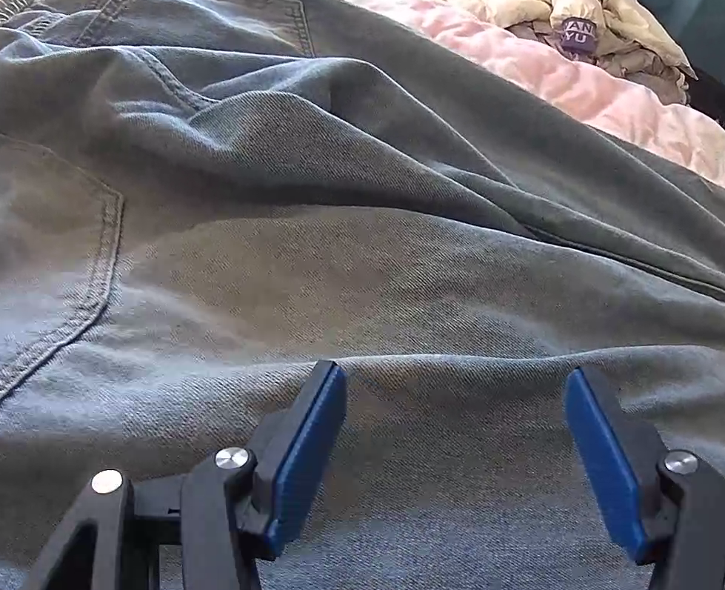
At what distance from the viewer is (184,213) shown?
0.579 feet

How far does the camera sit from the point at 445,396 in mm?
153

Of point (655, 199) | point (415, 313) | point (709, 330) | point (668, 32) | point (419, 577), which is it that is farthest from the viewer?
point (668, 32)

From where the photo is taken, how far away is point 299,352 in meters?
0.162

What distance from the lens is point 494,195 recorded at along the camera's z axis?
230 mm

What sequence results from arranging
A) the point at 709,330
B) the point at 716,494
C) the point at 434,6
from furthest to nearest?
the point at 434,6
the point at 709,330
the point at 716,494

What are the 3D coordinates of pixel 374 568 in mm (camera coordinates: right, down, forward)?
(0, 82, 119)

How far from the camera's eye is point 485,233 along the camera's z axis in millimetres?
204

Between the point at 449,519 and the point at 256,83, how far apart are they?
0.670 ft

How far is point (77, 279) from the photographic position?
0.144 metres

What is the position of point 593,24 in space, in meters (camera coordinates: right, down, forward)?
(0.500, -0.614, 0.793)

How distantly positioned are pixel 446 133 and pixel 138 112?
0.159 m

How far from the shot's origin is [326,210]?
193 mm

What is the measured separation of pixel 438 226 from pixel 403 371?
7.9cm

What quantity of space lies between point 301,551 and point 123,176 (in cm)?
16.6

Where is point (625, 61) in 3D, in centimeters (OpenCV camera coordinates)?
(61.3, -56.1, 85.0)

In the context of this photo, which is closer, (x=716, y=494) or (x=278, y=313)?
(x=716, y=494)

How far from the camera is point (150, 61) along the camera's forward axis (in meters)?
0.185

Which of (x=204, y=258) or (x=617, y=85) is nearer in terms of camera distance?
(x=204, y=258)

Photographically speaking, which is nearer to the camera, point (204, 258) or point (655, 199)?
point (204, 258)

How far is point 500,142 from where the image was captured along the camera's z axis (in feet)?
0.891

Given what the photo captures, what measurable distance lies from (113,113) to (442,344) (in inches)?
6.98

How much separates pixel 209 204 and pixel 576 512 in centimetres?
18.7
